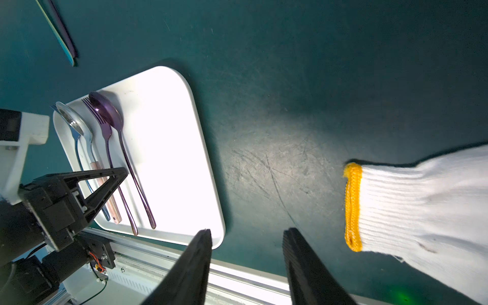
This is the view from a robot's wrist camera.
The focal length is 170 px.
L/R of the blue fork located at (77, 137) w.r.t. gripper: left
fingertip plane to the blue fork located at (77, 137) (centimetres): 21.3
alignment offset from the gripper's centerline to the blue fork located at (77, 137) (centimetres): left: 29.8 and down: 2.9
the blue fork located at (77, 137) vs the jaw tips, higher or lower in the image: higher
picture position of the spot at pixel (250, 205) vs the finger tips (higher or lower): higher
